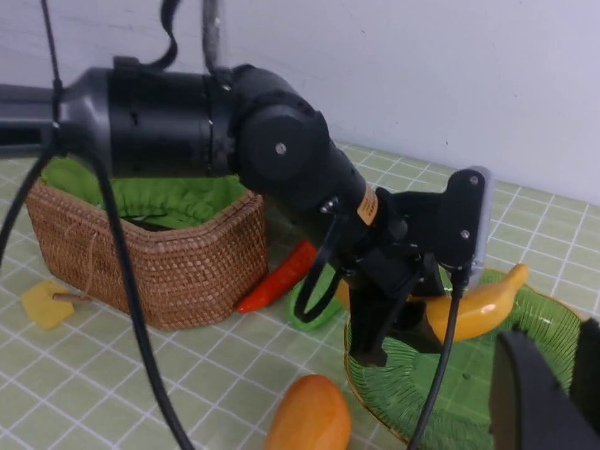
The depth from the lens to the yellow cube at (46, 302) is 63.4 cm.
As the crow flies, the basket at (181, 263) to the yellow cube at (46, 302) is 18.4 cm.
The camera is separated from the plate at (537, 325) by 57.6 cm.
